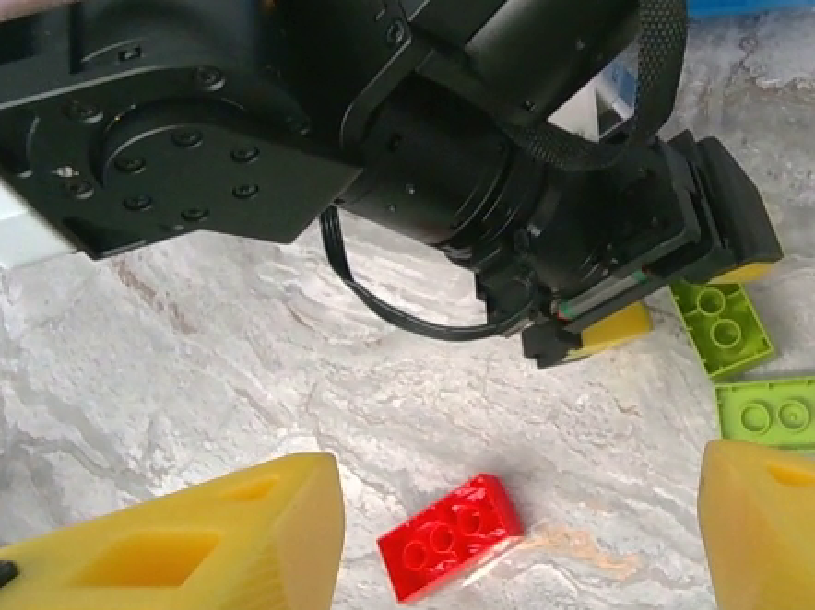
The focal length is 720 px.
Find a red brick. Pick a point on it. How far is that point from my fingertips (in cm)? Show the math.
Where the fingertips would meet: at (519, 479), depth: about 9.3 cm
Red brick: at (450, 531), depth: about 33.9 cm
Forward = object depth - fingertip depth = 33.9 - 9.3 = 24.6 cm
Right of the fingertips: about -3.0 cm
Down from the fingertips: about 11.8 cm
Distance = sqrt(forward^2 + right^2 + down^2) = sqrt(24.6^2 + (-3.0)^2 + 11.8^2) = 27.4 cm
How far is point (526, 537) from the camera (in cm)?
34.3
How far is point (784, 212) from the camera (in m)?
0.355
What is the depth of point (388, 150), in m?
0.201
